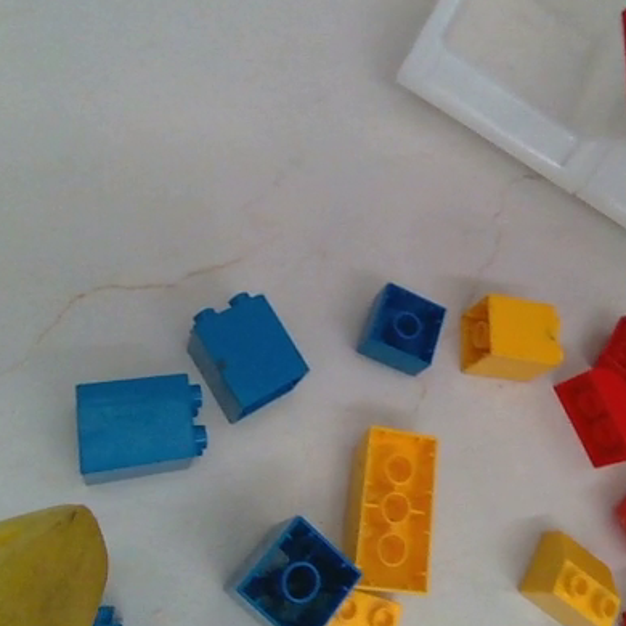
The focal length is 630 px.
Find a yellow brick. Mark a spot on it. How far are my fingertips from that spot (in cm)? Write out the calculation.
Where the fingertips would meet: pixel (417, 537), depth ≈ 9.4 cm
Yellow brick: pixel (511, 334), depth ≈ 30.1 cm
Ahead = object depth − fingertip depth = 30.1 − 9.4 = 20.7 cm
Right of the fingertips ≈ 4.8 cm
Down from the fingertips ≈ -2.0 cm
Straight-line distance = √(ahead² + right² + down²) = √(20.7² + 4.8² + (-2.0)²) = 21.3 cm
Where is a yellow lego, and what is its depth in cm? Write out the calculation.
Pixel: (569, 583)
Edges: (551, 616), (595, 557)
Span in pixels = √((595 − 551)² + (616 − 557)²) = 74 px
Physical span ≈ 3.3 cm
Distance = focal length × physical span / span in pixels = 630 × 3.3 / 74 = 28.1 cm
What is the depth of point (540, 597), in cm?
27.6
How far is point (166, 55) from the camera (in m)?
0.322
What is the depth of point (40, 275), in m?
0.259
